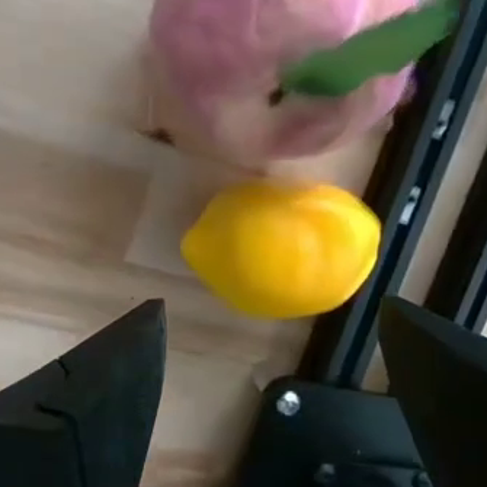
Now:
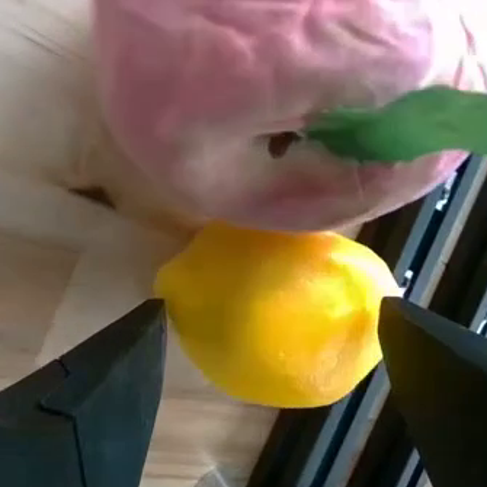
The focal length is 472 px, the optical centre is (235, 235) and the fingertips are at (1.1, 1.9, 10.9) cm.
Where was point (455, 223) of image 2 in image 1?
[456, 149]
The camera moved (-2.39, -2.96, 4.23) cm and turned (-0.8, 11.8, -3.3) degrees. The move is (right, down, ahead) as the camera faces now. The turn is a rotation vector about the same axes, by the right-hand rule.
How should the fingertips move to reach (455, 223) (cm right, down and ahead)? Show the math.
Same point in image 1: (456, 149)
Lens distortion: small
With the camera's turn undone = (456, 149) rotated by (0.8, -11.8, 3.3) degrees = (351, 158)
Disparity in x = 351 - 455 = -104 px
Pixels from centre = 351 - 235 = 116 px
Depth = (focal length * move right - pixels from centre * move ahead) / disparity = (472 * (-2.39) - 116 * 4.23) / (-104) = (-1128.08 - 490.68) / (-104) = -1618.76 / (-104) = 15.6 cm
Right of the camera = (x - centre x) * depth / focal length = (455 - 235) * 15.6 / 472 = 7.3 cm
Down from the camera = (y - centre y) * depth / focal length = (223 - 235) * 15.6 / 472 = -0.4 cm
From the fingertips = (right, down, depth) - fingertips = (7.3, -0.4, 15.6) - (1.1, 1.9, 10.9) = (6.2, -2.3, 4.7) cm
Between the fingers? no
